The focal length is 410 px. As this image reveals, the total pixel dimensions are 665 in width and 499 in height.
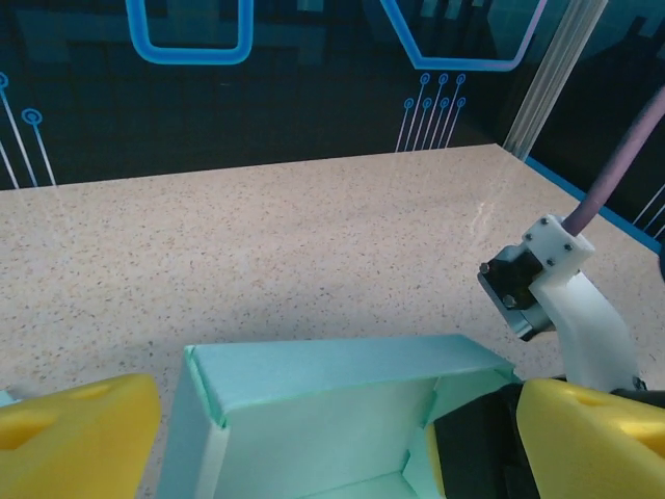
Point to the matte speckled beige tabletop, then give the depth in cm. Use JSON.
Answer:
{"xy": [259, 239], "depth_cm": 46.7}

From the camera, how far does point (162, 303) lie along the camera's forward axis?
377 millimetres

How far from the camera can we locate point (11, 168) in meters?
0.453

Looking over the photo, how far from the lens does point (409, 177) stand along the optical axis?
636mm

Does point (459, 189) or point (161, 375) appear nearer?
point (161, 375)

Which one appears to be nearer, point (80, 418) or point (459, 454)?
point (80, 418)

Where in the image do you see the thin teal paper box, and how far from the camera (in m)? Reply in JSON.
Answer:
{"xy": [333, 375], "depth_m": 0.173}

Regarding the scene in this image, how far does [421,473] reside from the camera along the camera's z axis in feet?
0.833

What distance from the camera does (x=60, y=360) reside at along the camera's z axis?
1.049ft

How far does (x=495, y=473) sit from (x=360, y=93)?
53.3 cm

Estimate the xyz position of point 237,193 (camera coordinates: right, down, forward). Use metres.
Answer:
(-0.124, -0.072, 0.529)

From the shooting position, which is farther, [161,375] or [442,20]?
[442,20]

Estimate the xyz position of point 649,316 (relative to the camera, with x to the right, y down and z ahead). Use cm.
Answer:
(37.6, 8.0, 47.4)

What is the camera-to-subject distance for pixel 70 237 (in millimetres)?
423

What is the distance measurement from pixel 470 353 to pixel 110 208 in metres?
0.428

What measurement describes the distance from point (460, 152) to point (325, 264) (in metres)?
0.420

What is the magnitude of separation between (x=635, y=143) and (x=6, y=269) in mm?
483

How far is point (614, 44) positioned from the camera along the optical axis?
63.1 centimetres

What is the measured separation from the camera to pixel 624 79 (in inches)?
24.69
